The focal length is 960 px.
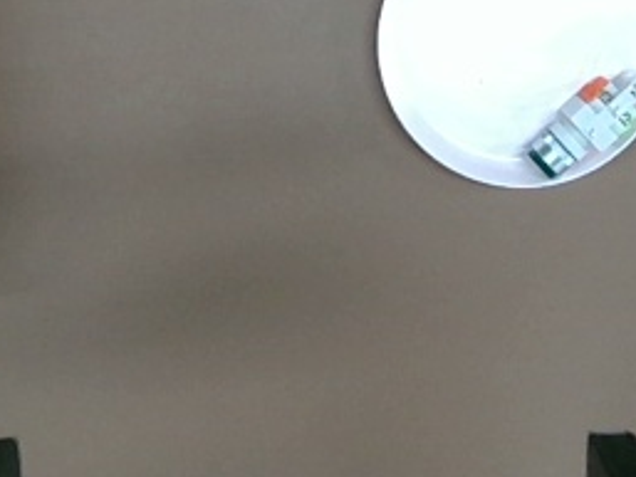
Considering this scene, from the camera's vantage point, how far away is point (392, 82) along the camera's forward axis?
597 millimetres

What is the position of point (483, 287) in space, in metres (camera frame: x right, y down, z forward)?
(0.111, 0.032, 0.645)

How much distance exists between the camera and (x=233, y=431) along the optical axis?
0.687 m

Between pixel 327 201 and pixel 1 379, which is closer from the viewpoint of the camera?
pixel 327 201

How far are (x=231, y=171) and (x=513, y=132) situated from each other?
0.186 meters

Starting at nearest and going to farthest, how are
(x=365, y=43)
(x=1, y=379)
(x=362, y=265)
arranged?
(x=365, y=43) → (x=362, y=265) → (x=1, y=379)

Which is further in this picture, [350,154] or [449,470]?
[449,470]

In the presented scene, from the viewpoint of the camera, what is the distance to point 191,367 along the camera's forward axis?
67.6 centimetres

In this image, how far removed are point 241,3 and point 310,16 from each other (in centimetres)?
4.5

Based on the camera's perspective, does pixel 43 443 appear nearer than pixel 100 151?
No

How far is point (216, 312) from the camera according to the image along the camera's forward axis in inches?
26.12

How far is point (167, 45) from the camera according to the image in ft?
2.015

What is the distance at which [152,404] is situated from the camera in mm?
686

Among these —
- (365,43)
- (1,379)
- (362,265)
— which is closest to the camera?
(365,43)

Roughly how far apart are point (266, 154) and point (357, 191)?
0.065m

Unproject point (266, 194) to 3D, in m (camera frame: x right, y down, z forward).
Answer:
(-0.034, -0.031, 0.637)

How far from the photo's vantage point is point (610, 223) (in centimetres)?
62.6

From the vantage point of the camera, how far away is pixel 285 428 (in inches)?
26.91

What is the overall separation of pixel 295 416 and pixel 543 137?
256mm

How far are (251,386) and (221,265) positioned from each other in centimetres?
8.8

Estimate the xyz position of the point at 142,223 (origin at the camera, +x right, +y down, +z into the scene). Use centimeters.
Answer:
(-11.6, -1.2, 65.0)

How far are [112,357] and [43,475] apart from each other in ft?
0.338

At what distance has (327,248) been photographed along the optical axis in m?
0.645
